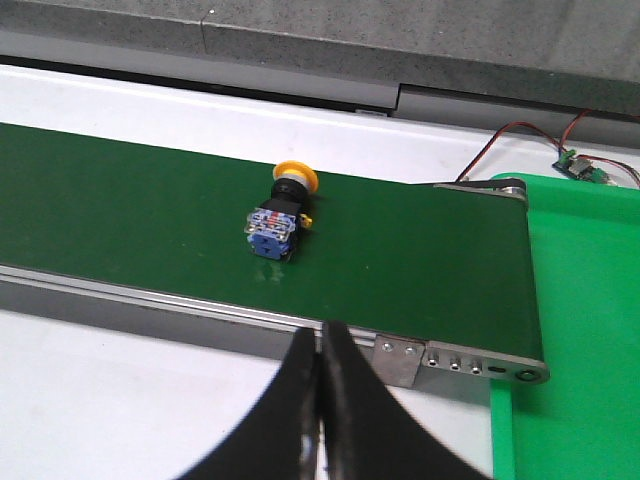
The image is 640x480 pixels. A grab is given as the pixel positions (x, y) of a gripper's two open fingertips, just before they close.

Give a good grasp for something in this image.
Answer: [[244, 219], [310, 247]]

